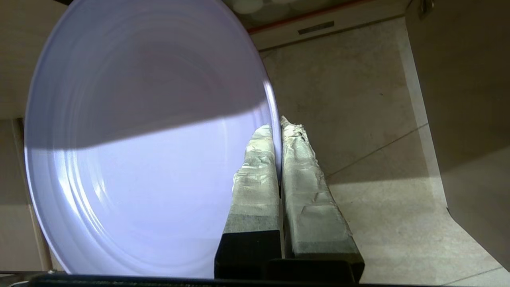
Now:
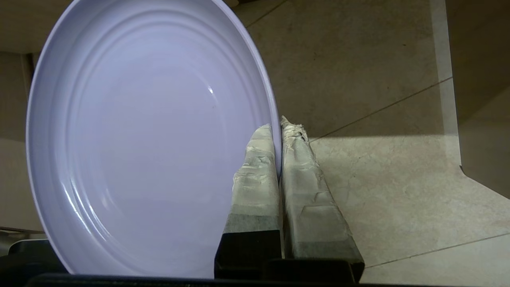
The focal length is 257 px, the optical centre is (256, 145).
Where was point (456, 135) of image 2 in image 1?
[439, 177]
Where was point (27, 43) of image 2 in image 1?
[17, 113]
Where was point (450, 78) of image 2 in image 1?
[426, 124]
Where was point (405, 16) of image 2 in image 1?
[379, 67]
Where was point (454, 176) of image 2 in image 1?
[442, 215]
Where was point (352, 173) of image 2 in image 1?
[346, 217]
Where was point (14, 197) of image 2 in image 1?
[12, 263]
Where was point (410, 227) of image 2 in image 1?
[408, 266]
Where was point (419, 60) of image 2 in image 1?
[397, 108]
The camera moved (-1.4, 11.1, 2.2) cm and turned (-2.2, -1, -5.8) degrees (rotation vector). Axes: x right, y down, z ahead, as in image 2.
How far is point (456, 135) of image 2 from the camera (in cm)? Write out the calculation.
Match in image 1: (439, 177)
Lens distortion: small
Without the rotation = (439, 177) rotated by (2.2, 1, 5.8) degrees = (441, 186)
Shift in y = 186 − 135 = 51 px
Pixels from centre = 186 − 145 = 41 px
Depth = (focal length × move down − pixels from centre × move ahead) / shift = (257 × 11.1 − 41 × 2.2) / 51 = (2852.7 − 90.2) / 51 = 2762.5 / 51 = 54.2 cm
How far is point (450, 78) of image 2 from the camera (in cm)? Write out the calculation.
Match in image 1: (426, 124)
Lens distortion: small
Without the rotation = (426, 124) rotated by (2.2, 1, 5.8) degrees = (435, 132)
Shift in y = 132 − 78 = 54 px
Pixels from centre = 132 − 145 = -13 px
Depth = (focal length × move down − pixels from centre × move ahead) / shift = (257 × 11.1 − (-13) × 2.2) / 54 = (2852.7 − (-28.6)) / 54 = 2881.3 / 54 = 53.4 cm
